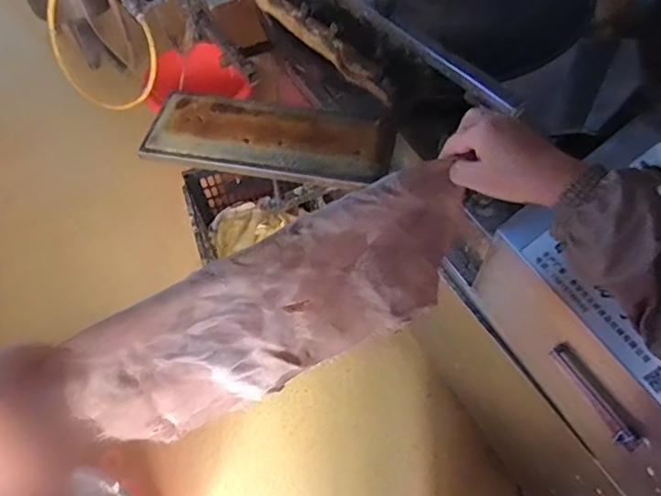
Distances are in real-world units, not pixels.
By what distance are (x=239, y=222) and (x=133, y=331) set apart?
1150 millimetres

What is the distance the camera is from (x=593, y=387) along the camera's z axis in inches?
29.35

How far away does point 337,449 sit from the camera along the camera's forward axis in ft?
4.421

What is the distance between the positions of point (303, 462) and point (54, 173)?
4.485 feet

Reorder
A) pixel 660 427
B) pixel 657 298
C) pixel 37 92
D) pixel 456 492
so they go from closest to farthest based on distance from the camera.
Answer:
pixel 657 298, pixel 660 427, pixel 456 492, pixel 37 92

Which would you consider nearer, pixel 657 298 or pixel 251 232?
pixel 657 298

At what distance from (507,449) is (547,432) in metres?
0.240

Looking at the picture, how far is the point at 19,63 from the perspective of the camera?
88.76 inches

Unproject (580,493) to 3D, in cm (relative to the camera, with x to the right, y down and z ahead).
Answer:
(45.0, 44.2, 93.5)

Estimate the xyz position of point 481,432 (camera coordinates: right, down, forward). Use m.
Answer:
(0.371, 0.453, 1.275)

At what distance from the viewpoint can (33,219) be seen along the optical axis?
1810 mm

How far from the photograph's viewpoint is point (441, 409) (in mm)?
1335

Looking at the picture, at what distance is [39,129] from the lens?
2.026 metres

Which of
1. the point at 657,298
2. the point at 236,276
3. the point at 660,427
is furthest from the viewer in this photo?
the point at 660,427

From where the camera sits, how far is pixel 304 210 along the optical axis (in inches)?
62.17

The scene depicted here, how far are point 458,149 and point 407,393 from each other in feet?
3.352

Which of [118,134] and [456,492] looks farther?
[118,134]

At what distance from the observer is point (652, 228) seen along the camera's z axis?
1.194ft

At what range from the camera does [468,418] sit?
1304mm

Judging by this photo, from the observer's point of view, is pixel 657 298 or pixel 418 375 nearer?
pixel 657 298

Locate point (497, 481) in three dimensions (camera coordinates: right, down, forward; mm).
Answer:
(396, 555, 1234)

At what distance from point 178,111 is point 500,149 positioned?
2.239 ft

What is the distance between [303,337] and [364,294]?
8.7cm
